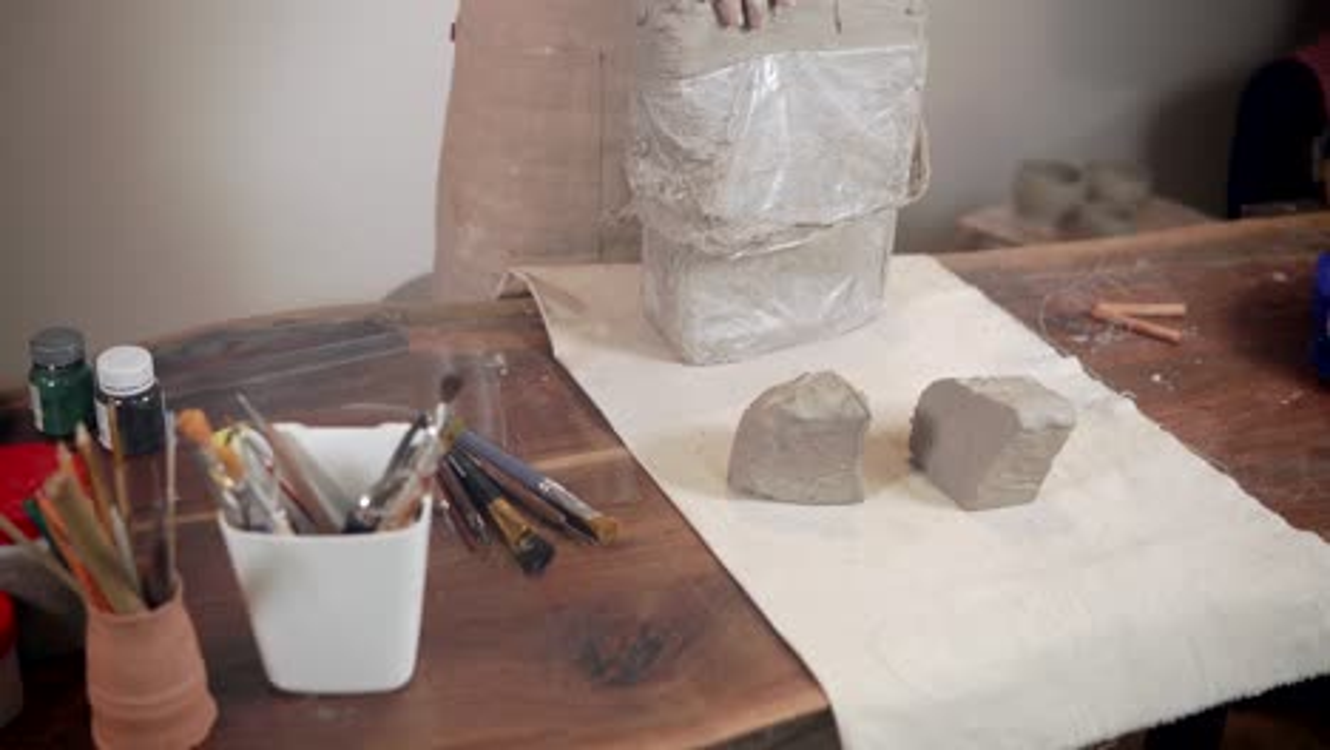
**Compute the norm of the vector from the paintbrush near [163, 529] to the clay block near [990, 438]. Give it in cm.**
48.3cm

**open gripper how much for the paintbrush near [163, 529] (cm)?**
0.8cm

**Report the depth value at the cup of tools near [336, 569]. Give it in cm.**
94.2cm

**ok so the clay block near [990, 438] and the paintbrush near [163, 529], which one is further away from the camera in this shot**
the clay block

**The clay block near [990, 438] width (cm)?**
9.7cm

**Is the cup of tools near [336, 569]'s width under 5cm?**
no

